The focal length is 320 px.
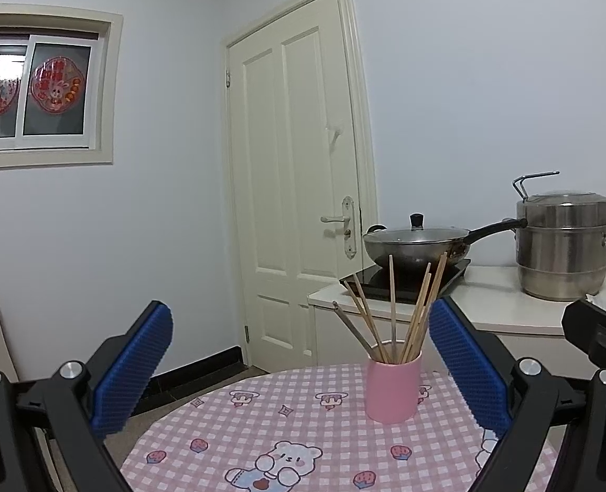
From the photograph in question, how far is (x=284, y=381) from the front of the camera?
0.58m

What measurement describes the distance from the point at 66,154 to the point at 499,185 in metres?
1.82

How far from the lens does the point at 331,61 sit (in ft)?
4.13

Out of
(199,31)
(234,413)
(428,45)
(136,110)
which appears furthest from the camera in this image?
(199,31)

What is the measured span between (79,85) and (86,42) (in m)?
0.27

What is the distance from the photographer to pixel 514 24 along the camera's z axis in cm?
73.3

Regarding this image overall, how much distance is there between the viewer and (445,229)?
2.996 ft

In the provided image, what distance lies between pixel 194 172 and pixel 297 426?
1.59 metres

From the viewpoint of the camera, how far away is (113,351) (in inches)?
3.23

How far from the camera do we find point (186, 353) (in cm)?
175.2

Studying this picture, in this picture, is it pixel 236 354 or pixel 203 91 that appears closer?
pixel 203 91

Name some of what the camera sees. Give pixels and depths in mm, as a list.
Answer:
- pink cup (391, 390): 413 mm

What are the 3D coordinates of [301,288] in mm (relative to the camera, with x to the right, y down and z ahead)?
(-6, 208, 1585)

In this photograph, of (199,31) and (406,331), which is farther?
(199,31)

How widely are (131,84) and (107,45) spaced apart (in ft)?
0.94

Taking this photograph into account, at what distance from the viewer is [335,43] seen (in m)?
1.22

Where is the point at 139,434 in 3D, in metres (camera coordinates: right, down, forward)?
(-0.779, 0.940, 1.235)

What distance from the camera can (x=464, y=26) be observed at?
85.6 centimetres
